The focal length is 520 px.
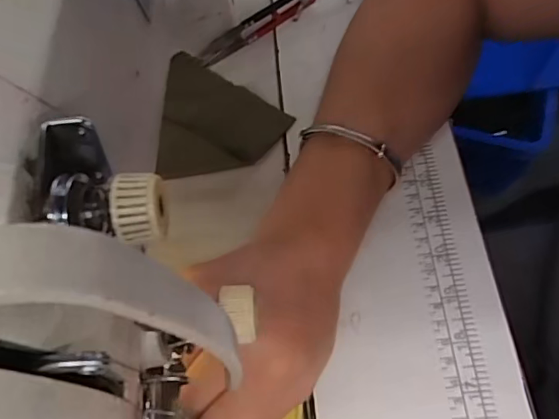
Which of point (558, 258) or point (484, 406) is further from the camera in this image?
point (558, 258)

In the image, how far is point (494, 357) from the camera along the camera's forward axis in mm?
291

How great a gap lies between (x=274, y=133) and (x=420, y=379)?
0.179 m

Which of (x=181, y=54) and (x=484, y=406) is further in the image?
(x=181, y=54)

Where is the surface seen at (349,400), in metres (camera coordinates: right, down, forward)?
(0.038, 0.102, 0.287)

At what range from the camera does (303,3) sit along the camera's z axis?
1.325 ft

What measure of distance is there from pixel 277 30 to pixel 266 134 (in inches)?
3.85

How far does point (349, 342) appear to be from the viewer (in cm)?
30.3

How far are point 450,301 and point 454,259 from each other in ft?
0.087

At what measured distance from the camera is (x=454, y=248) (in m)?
0.319

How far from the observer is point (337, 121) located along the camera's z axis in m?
0.295

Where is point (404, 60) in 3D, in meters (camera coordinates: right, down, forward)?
(0.071, -0.085, 0.294)

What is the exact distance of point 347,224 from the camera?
0.284m

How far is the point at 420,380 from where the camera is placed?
28.7cm

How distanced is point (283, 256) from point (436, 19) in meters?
0.162

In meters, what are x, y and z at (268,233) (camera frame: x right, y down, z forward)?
(-0.006, 0.013, 0.281)

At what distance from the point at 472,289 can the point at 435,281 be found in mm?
21

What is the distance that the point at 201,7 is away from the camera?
1.135 ft

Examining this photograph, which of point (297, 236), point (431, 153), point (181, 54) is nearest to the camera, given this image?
point (297, 236)

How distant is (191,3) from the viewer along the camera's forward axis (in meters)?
0.338

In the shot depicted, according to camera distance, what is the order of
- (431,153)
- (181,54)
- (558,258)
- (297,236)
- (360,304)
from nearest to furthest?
(297,236) → (360,304) → (431,153) → (181,54) → (558,258)

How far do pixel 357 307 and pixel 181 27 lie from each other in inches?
8.73

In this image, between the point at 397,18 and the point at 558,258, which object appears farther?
the point at 558,258
